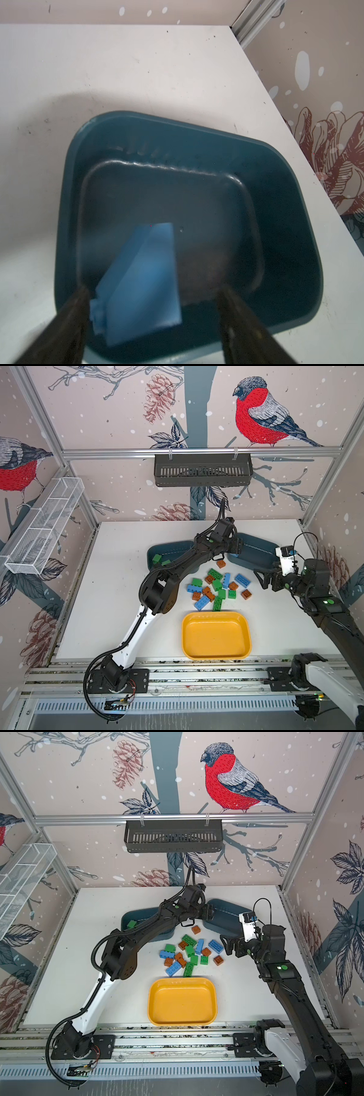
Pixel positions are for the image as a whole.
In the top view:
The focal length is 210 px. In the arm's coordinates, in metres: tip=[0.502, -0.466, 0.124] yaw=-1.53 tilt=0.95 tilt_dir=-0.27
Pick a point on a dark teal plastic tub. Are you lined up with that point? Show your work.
Dark teal plastic tub: at (288, 205)
Spot straight below the gripper: (104, 286)
Gap right in the picture ≈ 0.191 m
Gap up in the picture ≈ 0.075 m
Picture right, in the arm's axes = (cos(yaw), sin(yaw)) = (cos(-1.53), sin(-1.53)) = (0.041, -0.999)
Picture up, in the arm's axes = (-sin(yaw), cos(yaw)) = (0.999, 0.041)
Move = gap right × picture right + gap up × picture up = 0.191 × (0.041, -0.999) + 0.075 × (0.999, 0.041) = (0.083, -0.188) m
Goal = tip + move = (0.502, -0.466) + (0.083, -0.188) = (0.585, -0.654) m
Distance to move = √(0.083² + (-0.188)²) = 0.206 m
Lined up (within 0.02 m)? 0.206 ≥ 0.02, so no
